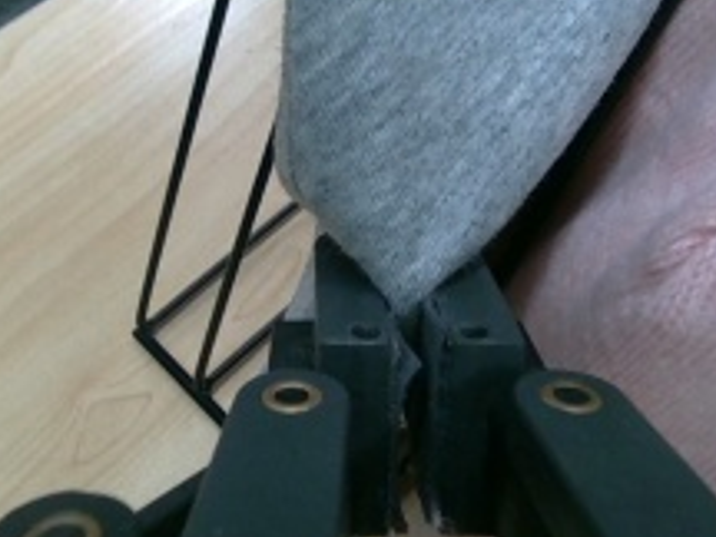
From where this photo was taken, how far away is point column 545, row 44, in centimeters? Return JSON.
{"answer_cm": 8.4}
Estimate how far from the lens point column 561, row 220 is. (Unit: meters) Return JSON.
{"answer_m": 0.128}
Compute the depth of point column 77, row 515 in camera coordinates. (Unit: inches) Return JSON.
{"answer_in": 2.4}
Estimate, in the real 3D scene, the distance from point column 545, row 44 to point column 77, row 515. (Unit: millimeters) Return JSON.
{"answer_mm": 70}
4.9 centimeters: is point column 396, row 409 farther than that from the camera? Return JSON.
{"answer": true}
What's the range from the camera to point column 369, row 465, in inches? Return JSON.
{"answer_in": 3.3}
